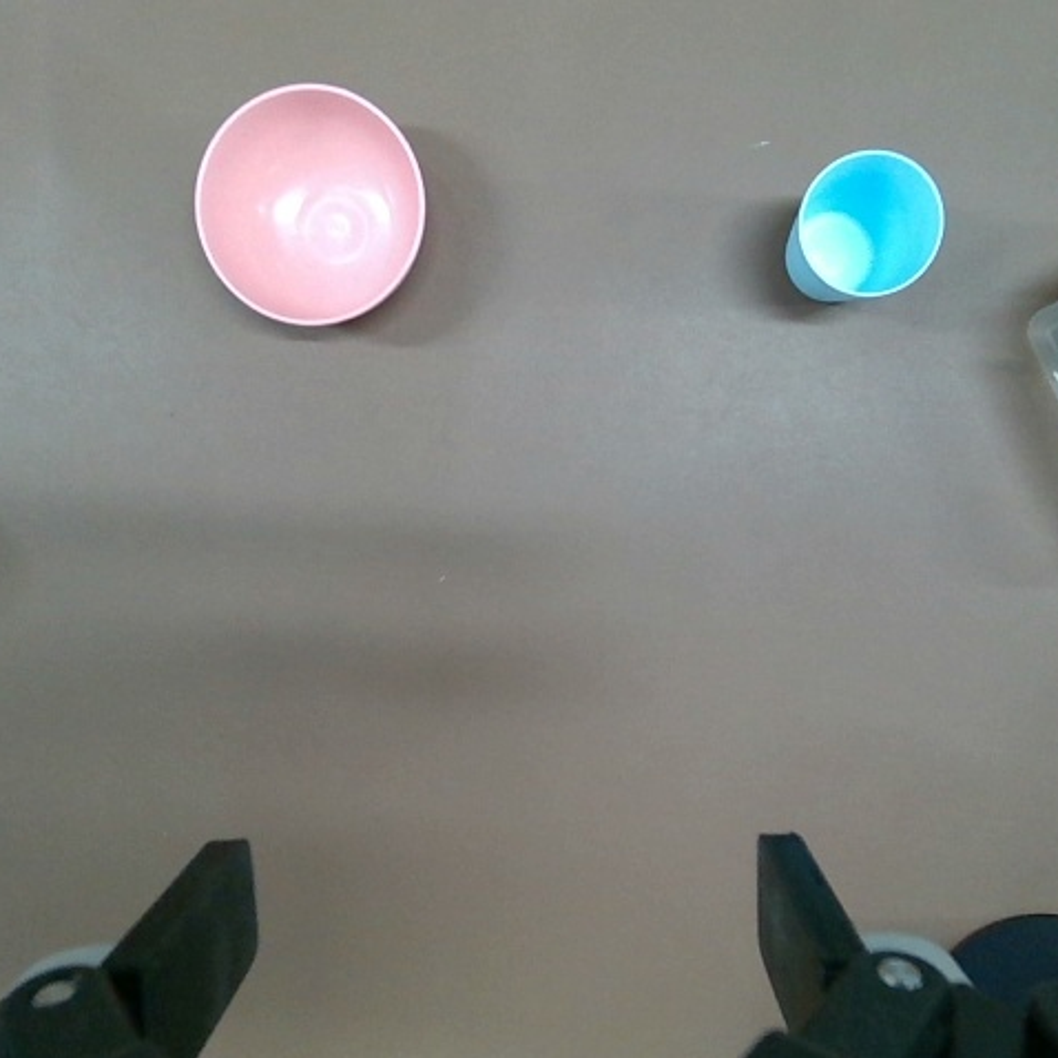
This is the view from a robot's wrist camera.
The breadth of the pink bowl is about 13.2cm.
